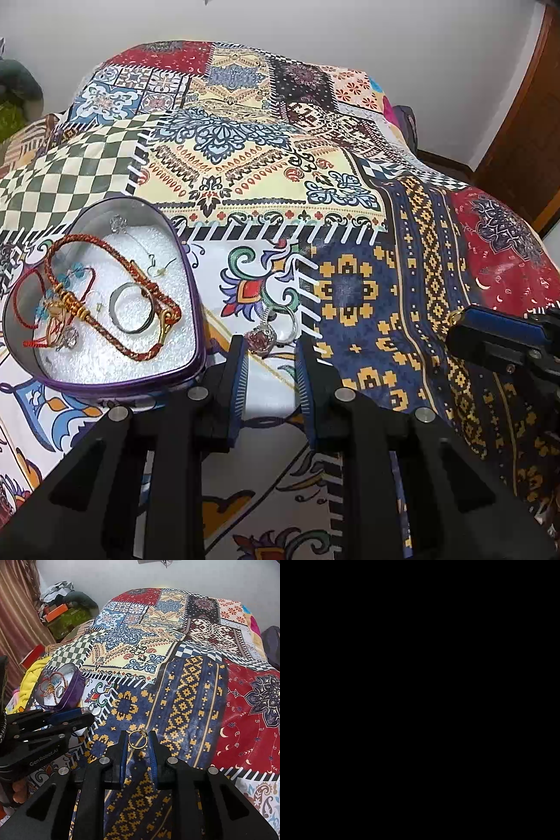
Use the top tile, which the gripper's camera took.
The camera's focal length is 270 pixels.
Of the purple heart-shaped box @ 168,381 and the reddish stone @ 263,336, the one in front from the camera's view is the purple heart-shaped box.
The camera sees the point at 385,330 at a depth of fifteen centimetres.
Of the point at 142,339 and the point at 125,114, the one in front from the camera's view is the point at 142,339.
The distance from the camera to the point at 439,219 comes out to nineteen centimetres.
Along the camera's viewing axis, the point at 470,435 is twelve centimetres out.
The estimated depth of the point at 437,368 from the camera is fourteen centimetres.
